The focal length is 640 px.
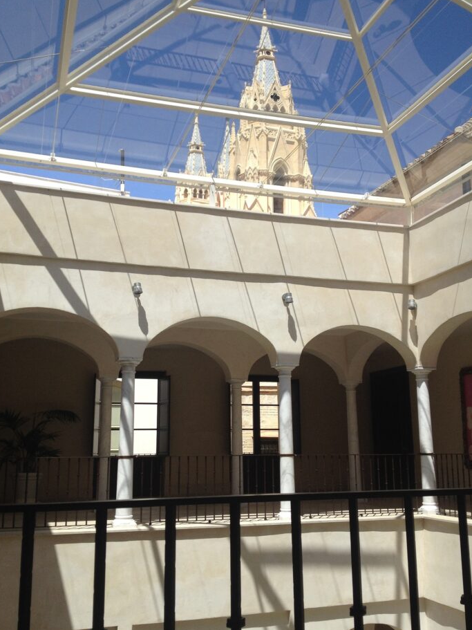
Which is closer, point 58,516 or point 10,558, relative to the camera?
point 10,558

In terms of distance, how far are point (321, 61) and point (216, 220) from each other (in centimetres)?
296

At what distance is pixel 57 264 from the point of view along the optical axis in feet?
30.5

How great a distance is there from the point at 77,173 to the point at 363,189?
5.06 metres

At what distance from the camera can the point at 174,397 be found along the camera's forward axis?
13.6 m

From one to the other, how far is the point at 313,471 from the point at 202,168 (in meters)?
7.22

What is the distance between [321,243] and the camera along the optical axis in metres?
10.7

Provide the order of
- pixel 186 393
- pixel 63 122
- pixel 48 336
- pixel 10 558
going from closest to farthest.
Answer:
pixel 10 558 → pixel 63 122 → pixel 48 336 → pixel 186 393

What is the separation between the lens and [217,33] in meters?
9.23

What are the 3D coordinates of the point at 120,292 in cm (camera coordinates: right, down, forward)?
(-171, -34, 950)

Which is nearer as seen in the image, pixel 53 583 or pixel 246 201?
pixel 53 583

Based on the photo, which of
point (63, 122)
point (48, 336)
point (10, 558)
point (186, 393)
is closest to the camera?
point (10, 558)

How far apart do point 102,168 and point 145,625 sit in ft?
22.2

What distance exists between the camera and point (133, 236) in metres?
9.74

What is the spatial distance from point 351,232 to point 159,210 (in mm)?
3288

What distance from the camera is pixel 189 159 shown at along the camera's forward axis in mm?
10506

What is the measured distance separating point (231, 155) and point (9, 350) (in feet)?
18.9

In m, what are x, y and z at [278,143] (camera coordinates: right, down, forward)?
(0.70, -2.86, 10.74)

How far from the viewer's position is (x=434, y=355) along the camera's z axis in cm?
1085

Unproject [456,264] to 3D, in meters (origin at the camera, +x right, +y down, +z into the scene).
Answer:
(3.41, -0.78, 9.94)

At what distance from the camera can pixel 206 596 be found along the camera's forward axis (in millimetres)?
8756

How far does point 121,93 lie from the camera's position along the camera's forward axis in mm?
9573

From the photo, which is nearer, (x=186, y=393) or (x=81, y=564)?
(x=81, y=564)
